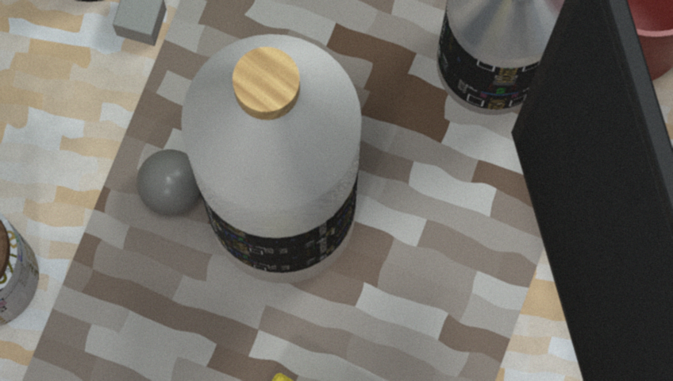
What's the camera depth reading for the spot at pixel (318, 42)? Give it in metres.
Answer:
1.170 meters
What's the camera depth reading for the bottle near (275, 155)? Give it in metres.
Answer:
0.881 meters
What's the camera depth reading for the ball near (167, 182)? Give it in metres.
Answer:
1.112 meters
What's the camera depth reading for the spot at pixel (228, 300)? Give it in metres.
Answer:
1.137 meters
What's the camera depth reading for the spot at pixel (446, 111)? Give it in metres.
Answer:
1.161 meters
What's the camera depth reading for the spot at pixel (386, 312)? Give it in metres.
Answer:
1.136 meters
What is the distance between the spot at pixel (228, 300) and the bottle near (275, 155), measured point to point? Give it in metres.
Answer:
0.272 meters
